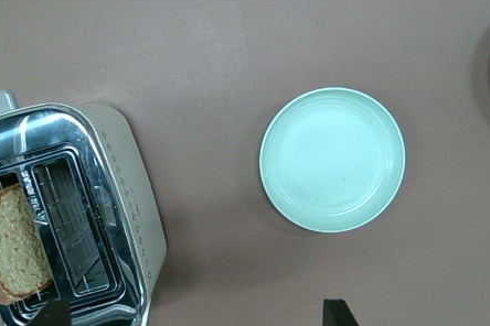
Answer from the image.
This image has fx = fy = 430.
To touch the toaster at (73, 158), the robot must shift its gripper 14 centimetres left, 3 centimetres up and 25 centimetres forward.
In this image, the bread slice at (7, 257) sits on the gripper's left.
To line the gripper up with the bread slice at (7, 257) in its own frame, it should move 19 centimetres left and 6 centimetres down.
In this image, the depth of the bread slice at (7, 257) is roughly 40 centimetres.
